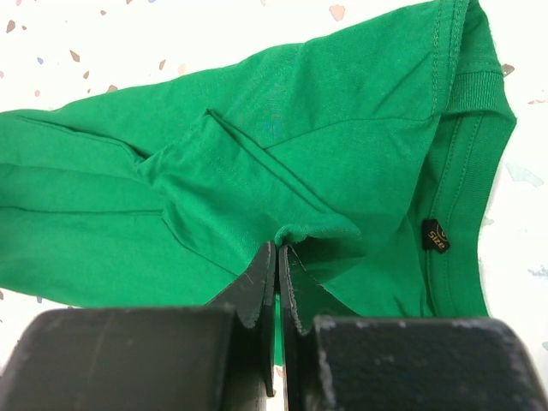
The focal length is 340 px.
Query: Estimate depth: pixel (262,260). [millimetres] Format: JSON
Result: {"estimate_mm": 119}
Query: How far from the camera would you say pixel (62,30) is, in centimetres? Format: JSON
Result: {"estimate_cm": 30.2}
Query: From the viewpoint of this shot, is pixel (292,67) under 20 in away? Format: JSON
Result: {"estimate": true}
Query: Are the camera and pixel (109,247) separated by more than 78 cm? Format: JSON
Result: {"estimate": false}
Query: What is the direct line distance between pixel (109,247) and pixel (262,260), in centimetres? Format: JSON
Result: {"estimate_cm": 24.9}
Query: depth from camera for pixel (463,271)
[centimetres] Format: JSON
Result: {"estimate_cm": 18.3}
